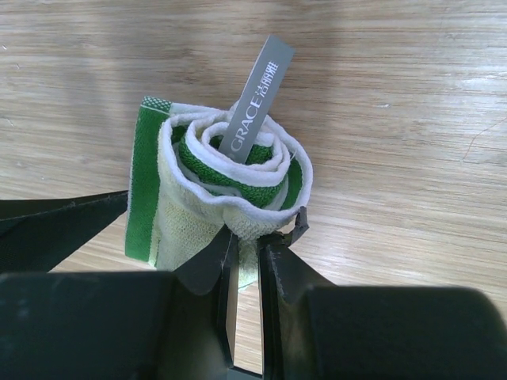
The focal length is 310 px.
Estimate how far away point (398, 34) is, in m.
0.115
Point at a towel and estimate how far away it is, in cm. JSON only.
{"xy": [188, 189], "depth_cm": 11.6}
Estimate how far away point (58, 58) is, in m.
0.169
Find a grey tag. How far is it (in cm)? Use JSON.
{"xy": [273, 59], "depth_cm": 12.3}
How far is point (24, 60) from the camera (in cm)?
17.7
